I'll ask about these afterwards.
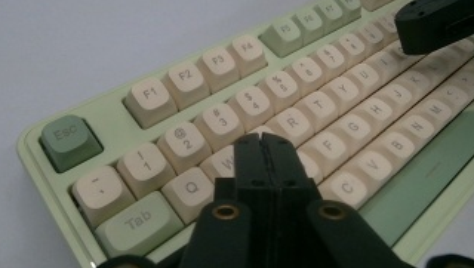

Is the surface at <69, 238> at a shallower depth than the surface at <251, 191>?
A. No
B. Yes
A
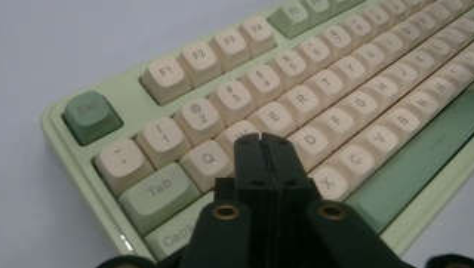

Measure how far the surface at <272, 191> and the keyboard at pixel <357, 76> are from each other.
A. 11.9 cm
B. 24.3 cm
A
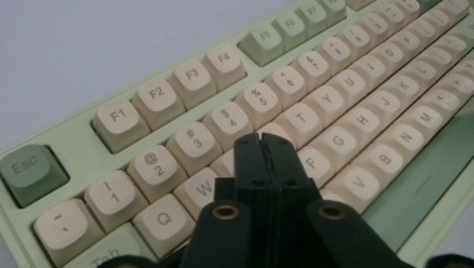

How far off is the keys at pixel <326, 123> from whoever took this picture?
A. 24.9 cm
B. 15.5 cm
B
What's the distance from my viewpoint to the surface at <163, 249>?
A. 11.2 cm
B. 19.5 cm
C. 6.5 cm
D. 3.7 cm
A
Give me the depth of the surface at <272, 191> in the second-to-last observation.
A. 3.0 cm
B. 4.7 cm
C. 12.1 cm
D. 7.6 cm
D
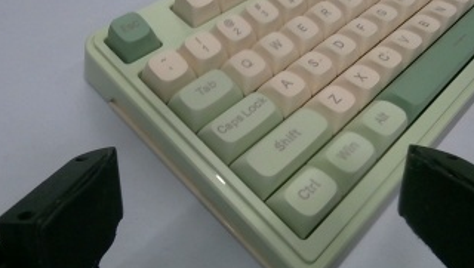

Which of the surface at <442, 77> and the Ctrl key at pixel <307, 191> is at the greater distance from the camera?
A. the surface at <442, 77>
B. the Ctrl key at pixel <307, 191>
A
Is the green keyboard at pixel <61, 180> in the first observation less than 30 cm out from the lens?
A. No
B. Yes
B
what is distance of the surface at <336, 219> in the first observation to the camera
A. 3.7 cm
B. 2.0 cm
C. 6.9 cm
C
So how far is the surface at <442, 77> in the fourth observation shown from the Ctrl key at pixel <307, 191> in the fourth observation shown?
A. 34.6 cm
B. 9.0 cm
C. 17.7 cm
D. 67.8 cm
B
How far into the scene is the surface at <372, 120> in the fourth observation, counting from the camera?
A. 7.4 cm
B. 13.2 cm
B
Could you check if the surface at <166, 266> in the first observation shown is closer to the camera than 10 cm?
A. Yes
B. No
A
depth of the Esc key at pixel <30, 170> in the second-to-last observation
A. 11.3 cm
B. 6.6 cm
A
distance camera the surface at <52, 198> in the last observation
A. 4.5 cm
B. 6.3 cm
B
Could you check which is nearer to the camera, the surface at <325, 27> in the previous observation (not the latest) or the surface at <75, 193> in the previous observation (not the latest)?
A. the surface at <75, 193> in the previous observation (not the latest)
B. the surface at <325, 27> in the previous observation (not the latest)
A
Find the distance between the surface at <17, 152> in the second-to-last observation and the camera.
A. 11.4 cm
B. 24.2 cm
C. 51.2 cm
A
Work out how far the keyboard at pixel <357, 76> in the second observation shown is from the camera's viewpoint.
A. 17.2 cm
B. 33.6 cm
A
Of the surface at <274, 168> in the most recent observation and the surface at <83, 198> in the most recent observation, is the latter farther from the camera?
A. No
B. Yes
A
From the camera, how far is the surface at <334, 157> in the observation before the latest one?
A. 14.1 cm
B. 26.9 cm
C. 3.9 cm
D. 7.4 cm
A
